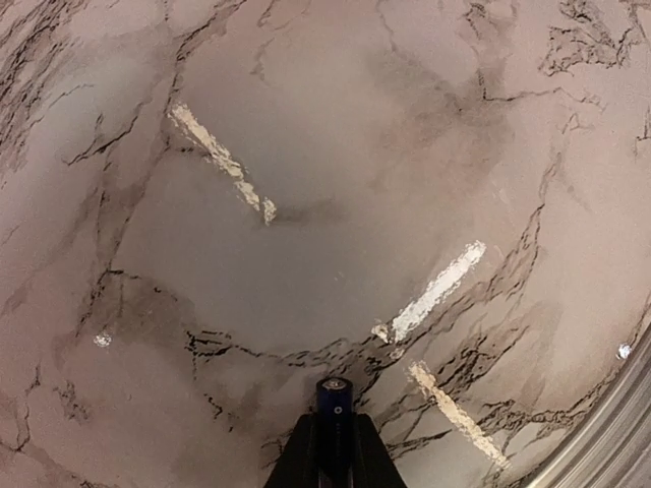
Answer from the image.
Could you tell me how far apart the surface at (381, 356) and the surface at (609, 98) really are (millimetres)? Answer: 140 mm
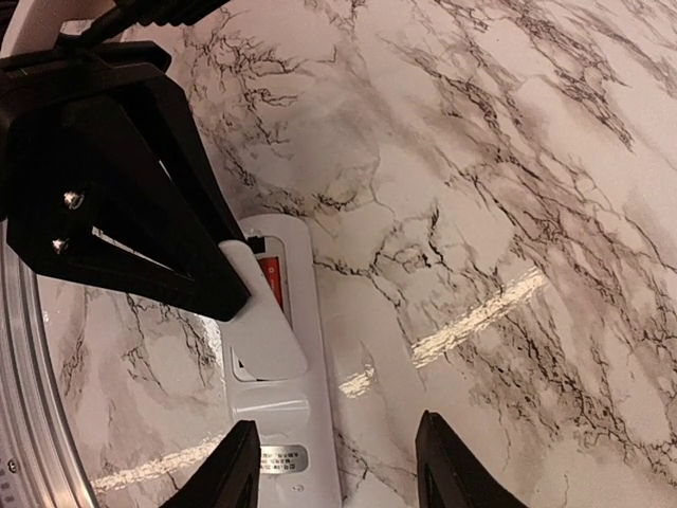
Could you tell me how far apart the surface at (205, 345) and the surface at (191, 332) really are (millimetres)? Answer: 10 mm
